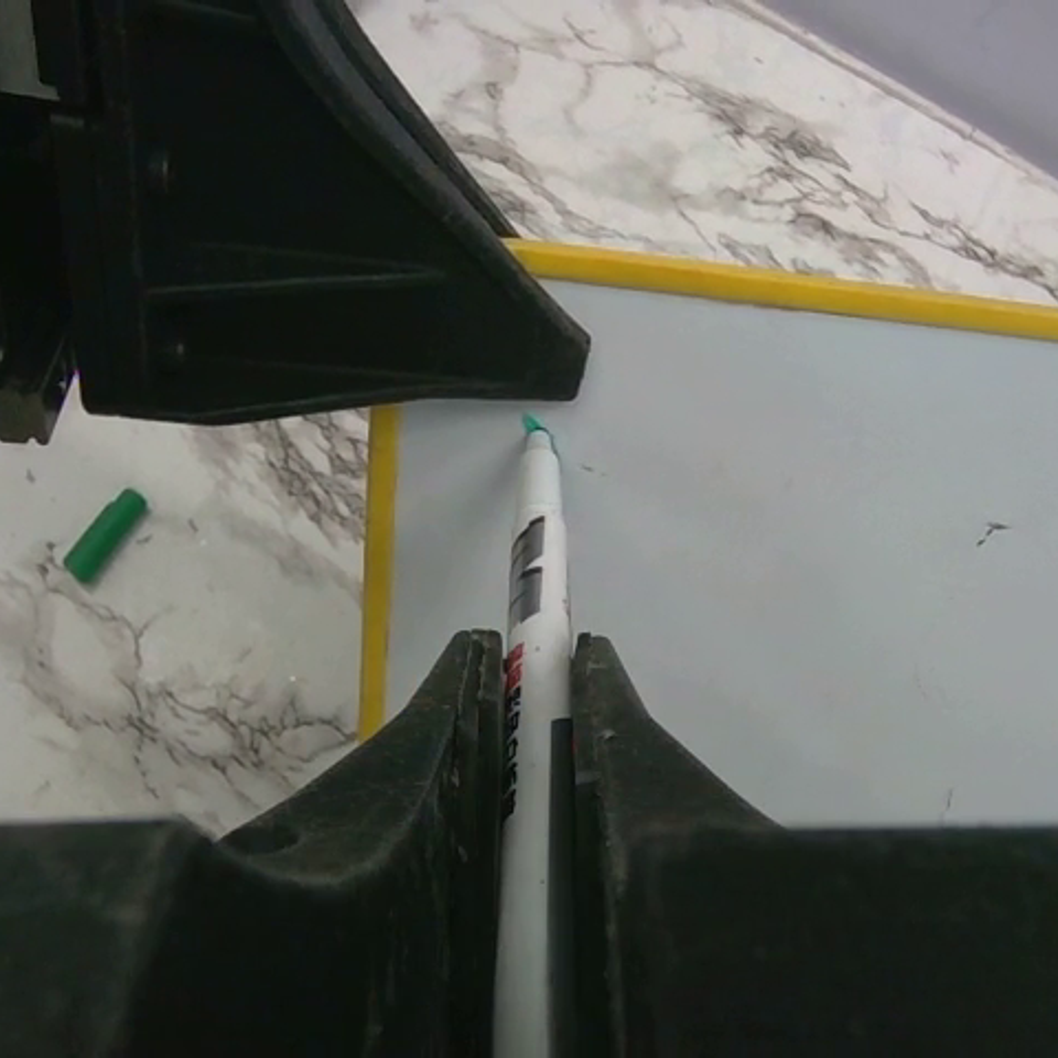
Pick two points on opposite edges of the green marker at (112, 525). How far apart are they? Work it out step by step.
True span ≈ 4.0 cm
Edge pixels: (75, 575), (137, 492)
Span in the image = sqrt((137 - 75)^2 + (575 - 492)^2) = 104 px
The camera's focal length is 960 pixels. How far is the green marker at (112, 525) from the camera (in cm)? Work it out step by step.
Distance from the camera = focal length * true span / span in the image = 960 * 4.0 / 104 = 36.9 cm
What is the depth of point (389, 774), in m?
0.090
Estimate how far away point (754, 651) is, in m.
0.227
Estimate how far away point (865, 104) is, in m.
0.561
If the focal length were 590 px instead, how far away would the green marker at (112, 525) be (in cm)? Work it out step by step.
Distance from the camera = focal length * true span / span in the image = 590 * 4.0 / 104 = 22.7 cm
